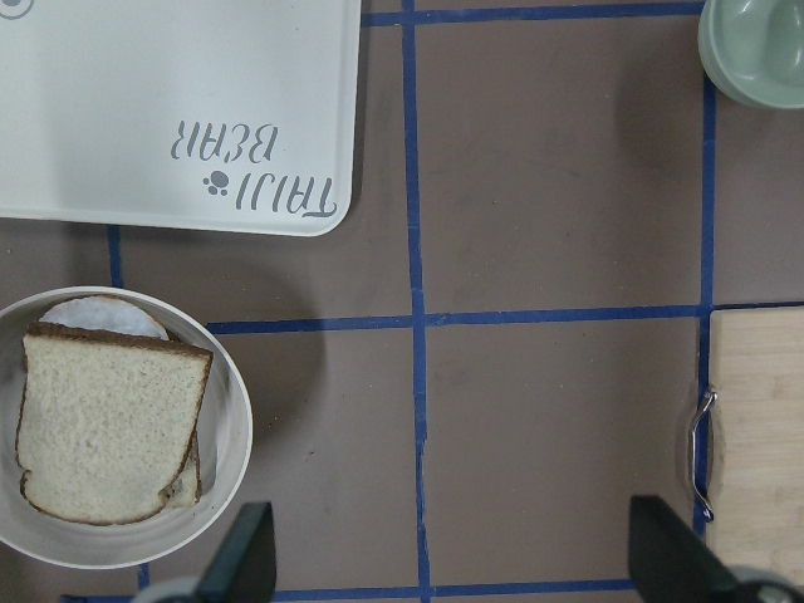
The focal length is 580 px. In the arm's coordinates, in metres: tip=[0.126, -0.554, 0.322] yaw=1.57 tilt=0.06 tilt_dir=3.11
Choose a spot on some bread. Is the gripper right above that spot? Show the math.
Bread: pixel (113, 398)
Where the gripper would land: (419, 351)
Error right in the picture ≈ -0.227 m
Error up in the picture ≈ -0.023 m
Picture right, in the arm's axes = (cos(yaw), sin(yaw)) = (cos(1.57), sin(1.57)) = (0.001, 1.000)
Picture up, in the arm's axes = (-sin(yaw), cos(yaw)) = (-1.000, 0.001)
Move = error right × picture right + error up × picture up = -0.227 × (0.001, 1.000) + (-0.023) × (-1.000, 0.001) = (0.023, -0.227) m
Goal = tip + move = (0.126, -0.554) + (0.023, -0.227) = (0.149, -0.781) m
Distance to move = √(0.023² + (-0.227)²) = 0.228 m
Lined up (within 0.02 m)? 0.228 ≥ 0.02, so no
